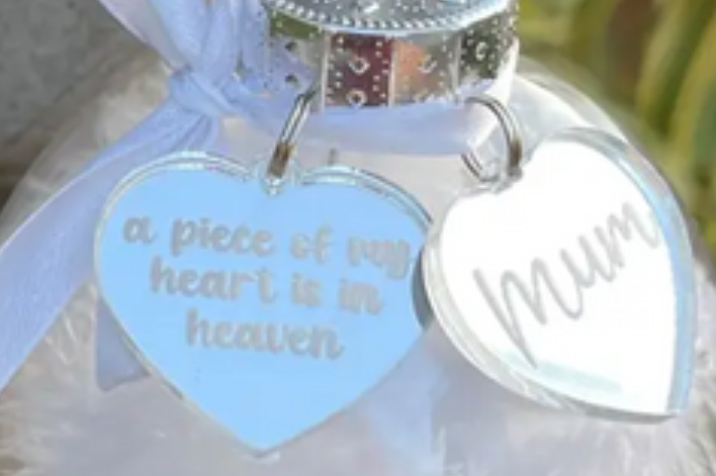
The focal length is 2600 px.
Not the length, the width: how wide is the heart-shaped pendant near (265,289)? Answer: It measures about 3.2 centimetres.
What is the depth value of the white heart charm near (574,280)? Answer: 25.6 centimetres from the camera.
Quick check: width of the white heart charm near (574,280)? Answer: 2.8 centimetres or so.
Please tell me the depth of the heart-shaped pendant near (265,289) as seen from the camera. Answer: Its depth is about 25.2 centimetres.
